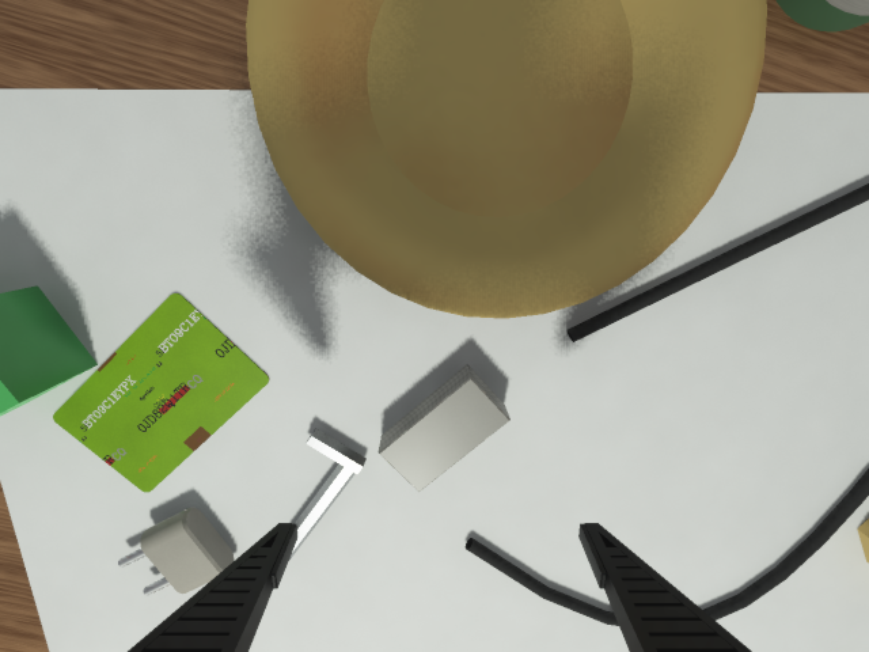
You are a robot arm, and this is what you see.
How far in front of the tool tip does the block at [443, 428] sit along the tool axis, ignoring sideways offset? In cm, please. Around 4.4 cm forward.
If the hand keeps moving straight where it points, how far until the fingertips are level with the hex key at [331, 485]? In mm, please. About 50 mm along the axis.
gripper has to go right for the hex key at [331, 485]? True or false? false
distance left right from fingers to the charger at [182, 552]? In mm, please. That's 116 mm to the left.
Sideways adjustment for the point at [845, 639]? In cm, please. My estimate is 22.2 cm to the right.
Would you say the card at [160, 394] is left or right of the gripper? For the card at [160, 394], it's left.
